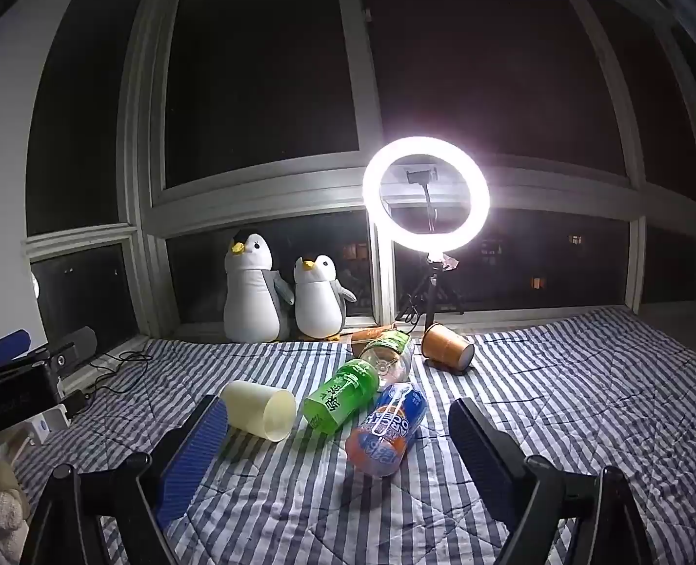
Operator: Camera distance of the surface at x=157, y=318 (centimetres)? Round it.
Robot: 85 cm or so.
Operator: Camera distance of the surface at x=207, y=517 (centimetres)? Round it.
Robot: 22 cm or so.
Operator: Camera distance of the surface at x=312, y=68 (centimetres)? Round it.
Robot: 68 cm or so.
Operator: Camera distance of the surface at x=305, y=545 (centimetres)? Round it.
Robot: 20 cm or so.
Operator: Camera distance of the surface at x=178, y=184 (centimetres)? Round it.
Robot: 78 cm or so.
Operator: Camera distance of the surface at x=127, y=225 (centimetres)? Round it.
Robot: 74 cm or so.
